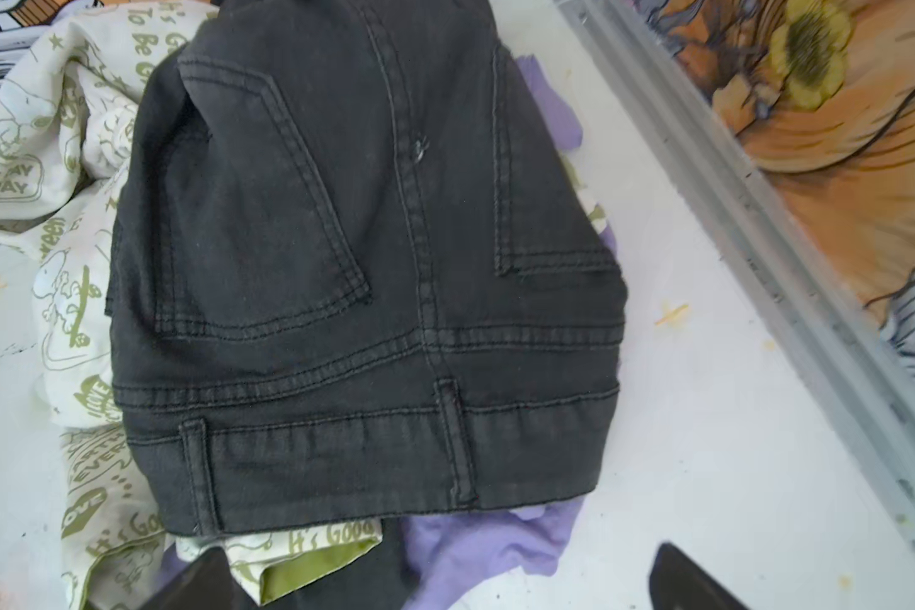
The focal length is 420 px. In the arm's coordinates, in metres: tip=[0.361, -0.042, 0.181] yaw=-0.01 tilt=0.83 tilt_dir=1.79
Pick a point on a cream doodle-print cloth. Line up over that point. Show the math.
Cream doodle-print cloth: at (46, 172)
Going straight down, the gripper lands at: (499, 519)
Gap right in the picture: about -0.318 m
Gap up in the picture: about 0.224 m
Picture right, in the arm's axes = (cos(yaw), sin(yaw)) = (cos(-0.01), sin(-0.01)) = (1.000, -0.010)
Picture up, in the arm's axes = (-sin(yaw), cos(yaw)) = (0.010, 1.000)
Move = gap right * picture right + gap up * picture up = -0.318 * (1.000, -0.010) + 0.224 * (0.010, 1.000) = (-0.316, 0.227) m
Goal = tip + move = (0.361, -0.042) + (-0.316, 0.227) = (0.045, 0.185) m
Length of the move = sqrt((-0.316)^2 + 0.227^2) = 0.389 m
Lined up to begin with (within 0.02 m)? 0.389 >= 0.02, so no
